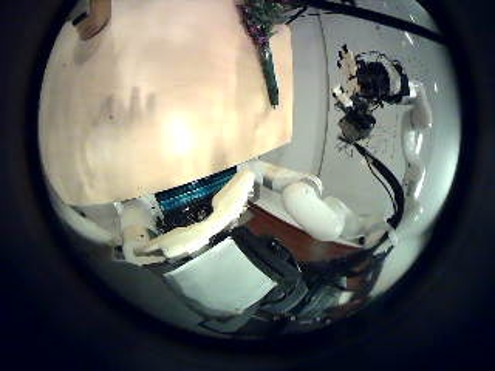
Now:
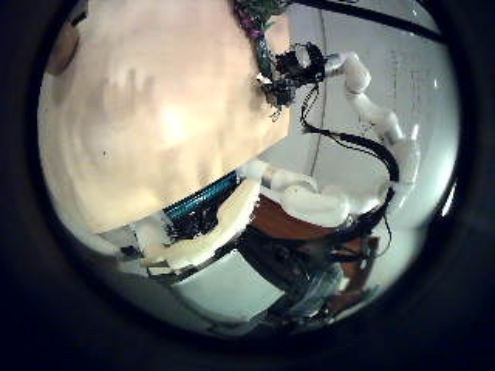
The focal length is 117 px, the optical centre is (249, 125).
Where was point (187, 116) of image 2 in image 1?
[194, 102]
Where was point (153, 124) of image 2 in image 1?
[162, 103]
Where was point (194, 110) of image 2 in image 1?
[201, 97]
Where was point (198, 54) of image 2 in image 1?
[210, 51]
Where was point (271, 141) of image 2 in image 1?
[273, 143]
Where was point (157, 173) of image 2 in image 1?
[156, 152]
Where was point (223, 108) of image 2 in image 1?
[227, 102]
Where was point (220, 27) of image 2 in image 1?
[230, 31]
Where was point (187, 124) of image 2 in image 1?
[193, 109]
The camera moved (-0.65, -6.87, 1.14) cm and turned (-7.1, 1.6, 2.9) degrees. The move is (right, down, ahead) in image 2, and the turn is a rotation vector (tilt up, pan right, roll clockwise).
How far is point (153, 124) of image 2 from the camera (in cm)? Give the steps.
In image 1: (162, 103)
Lens distortion: too large to triangulate
Depth ≈ 21.1 cm
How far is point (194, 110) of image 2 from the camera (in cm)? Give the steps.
In image 1: (201, 97)
Lens distortion: small
Corrected for the turn = (201, 97) rotated by (7.1, -1.6, -2.9) degrees = (193, 83)
Shift in y = 83 - 110 = -27 px
Pixels from centre = 83 - 125 = -42 px
Depth = (focal length · move down - pixels from centre · move ahead) / shift = (117 · (-6.87) - (-42) · 1.14) / (-27) = (-803.79 - (-47.88)) / (-27) = -755.91 / (-27) = 28.0 cm
